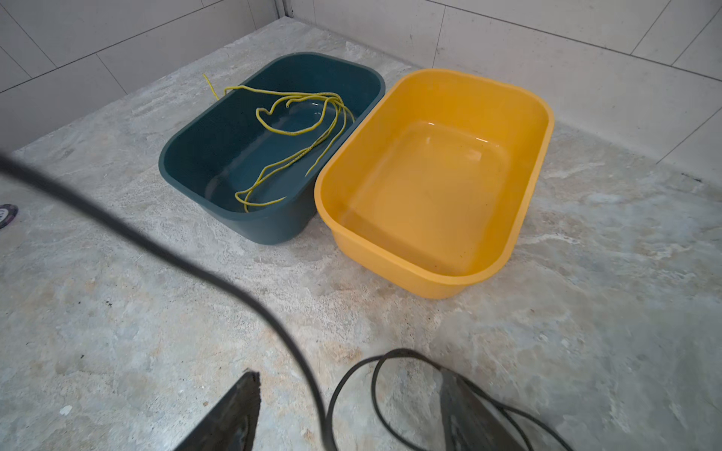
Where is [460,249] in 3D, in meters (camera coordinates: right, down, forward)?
(0.112, 0.007, 0.252)

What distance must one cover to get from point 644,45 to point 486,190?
0.22m

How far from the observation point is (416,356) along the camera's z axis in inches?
8.32

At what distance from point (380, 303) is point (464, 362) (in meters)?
0.08

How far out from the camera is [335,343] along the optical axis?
0.722 feet

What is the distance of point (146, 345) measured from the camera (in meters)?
0.23

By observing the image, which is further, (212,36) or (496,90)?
(212,36)

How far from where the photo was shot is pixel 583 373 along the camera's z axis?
0.649 ft

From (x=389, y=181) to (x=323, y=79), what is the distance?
0.567 ft

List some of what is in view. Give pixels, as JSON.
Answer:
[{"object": "cable", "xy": [398, 352]}]

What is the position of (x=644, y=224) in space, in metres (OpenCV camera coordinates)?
(0.301, -0.017, 0.258)

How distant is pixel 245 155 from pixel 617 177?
0.45 m

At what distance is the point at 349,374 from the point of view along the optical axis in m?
0.21

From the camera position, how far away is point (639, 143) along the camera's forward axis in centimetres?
32.0

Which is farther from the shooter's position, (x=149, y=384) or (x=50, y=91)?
(x=50, y=91)

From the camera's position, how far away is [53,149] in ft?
1.25

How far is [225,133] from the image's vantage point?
310mm

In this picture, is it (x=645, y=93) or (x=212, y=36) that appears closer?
(x=645, y=93)
